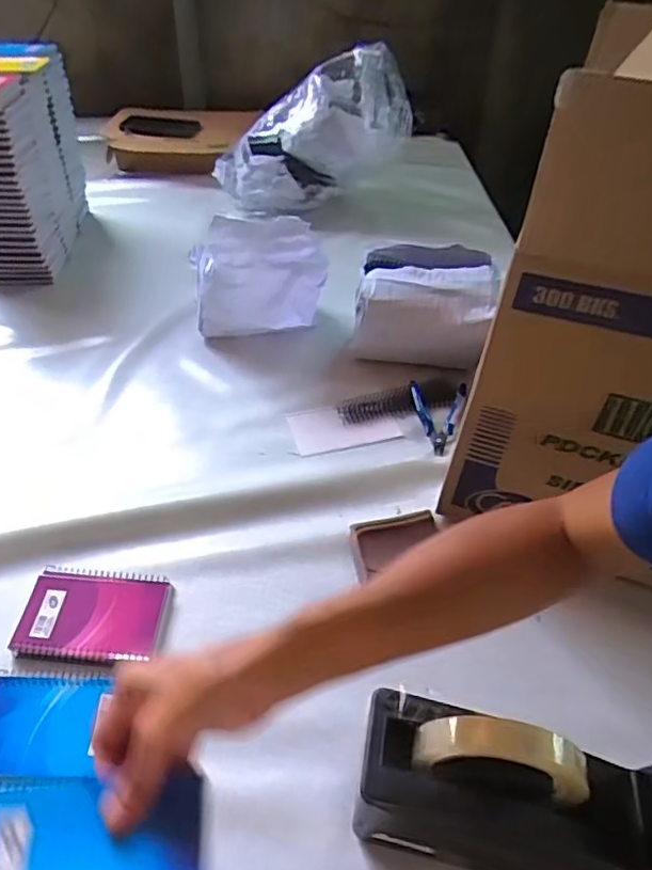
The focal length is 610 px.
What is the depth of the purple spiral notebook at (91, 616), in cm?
57.2
